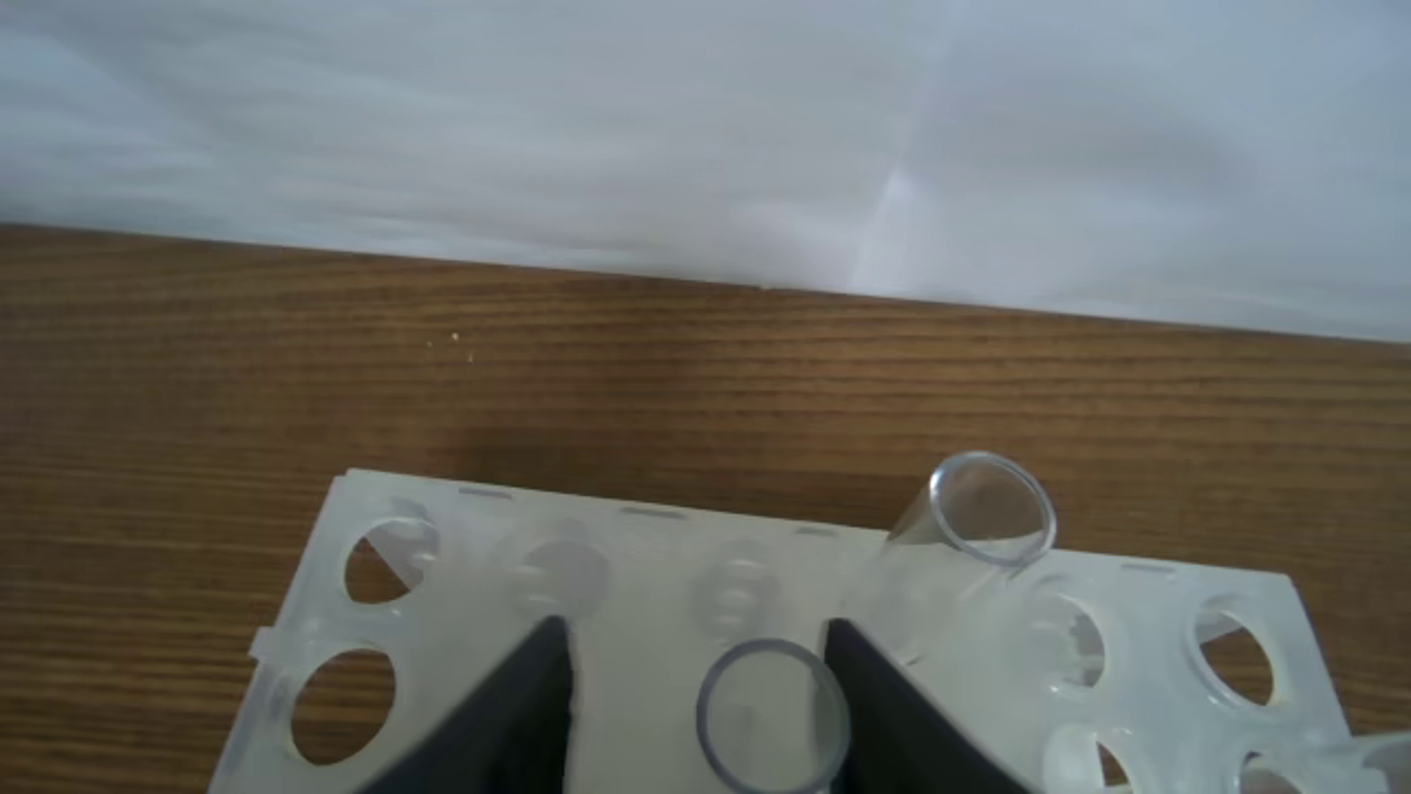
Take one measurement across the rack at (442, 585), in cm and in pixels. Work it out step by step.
Actual size ≈ 18.4 cm
Edges: (259, 631), (1312, 631)
Size in pixels = 1312 − 259 = 1053 px
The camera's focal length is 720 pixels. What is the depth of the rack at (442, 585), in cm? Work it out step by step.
Distance from the camera = focal length × actual size / size in pixels = 720 × 18.4 / 1053 = 12.6 cm
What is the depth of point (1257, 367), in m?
0.285
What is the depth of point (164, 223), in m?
0.284
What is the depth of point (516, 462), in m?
0.241
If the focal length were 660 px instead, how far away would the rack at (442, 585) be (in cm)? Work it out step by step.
Distance from the camera = focal length × actual size / size in pixels = 660 × 18.4 / 1053 = 11.5 cm
